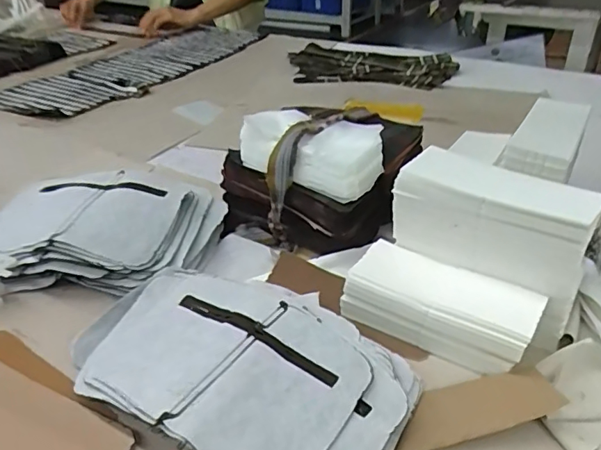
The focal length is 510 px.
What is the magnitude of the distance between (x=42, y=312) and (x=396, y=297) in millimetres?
328

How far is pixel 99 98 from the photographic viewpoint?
1084mm

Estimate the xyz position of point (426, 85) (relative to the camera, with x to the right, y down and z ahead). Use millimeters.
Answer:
(257, -286, 1047)

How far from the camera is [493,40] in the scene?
4.027ft

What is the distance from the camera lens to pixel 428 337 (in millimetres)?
427

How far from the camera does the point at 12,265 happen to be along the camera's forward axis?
49.3 centimetres

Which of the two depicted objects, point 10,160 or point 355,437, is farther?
point 10,160

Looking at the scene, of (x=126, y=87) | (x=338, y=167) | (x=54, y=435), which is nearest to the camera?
(x=54, y=435)

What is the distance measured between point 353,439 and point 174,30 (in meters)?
1.55

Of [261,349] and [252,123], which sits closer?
[261,349]

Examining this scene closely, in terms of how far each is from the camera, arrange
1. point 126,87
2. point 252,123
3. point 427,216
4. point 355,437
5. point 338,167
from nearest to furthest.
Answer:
point 355,437, point 427,216, point 338,167, point 252,123, point 126,87

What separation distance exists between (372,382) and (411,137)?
29.7 cm

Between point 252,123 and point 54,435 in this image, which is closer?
point 54,435

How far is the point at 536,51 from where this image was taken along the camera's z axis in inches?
46.22

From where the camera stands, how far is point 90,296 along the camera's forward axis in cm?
49.6

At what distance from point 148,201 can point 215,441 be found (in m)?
0.29

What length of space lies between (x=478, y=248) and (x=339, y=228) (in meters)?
0.14

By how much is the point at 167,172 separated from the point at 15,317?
318 mm

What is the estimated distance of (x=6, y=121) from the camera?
91.8 cm

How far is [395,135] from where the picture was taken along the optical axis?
56.8 cm

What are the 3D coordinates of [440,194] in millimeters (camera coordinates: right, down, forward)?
(113, -25, 411)

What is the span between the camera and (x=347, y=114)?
1.891 ft

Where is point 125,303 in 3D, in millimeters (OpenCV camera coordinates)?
(-155, 70, 452)
